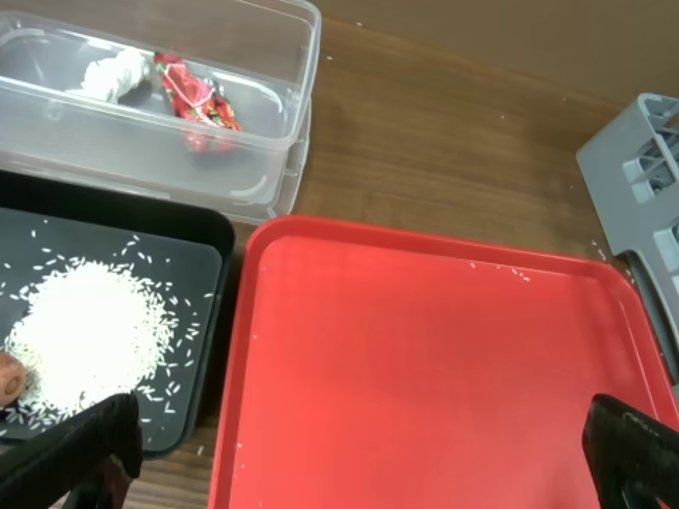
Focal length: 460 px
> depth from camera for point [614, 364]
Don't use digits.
Forty-three centimetres
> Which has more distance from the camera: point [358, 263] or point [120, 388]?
Point [358, 263]
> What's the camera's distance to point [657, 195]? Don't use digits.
Forty-six centimetres
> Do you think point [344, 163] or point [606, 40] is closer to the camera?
Point [344, 163]
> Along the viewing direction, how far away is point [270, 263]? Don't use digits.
Forty centimetres
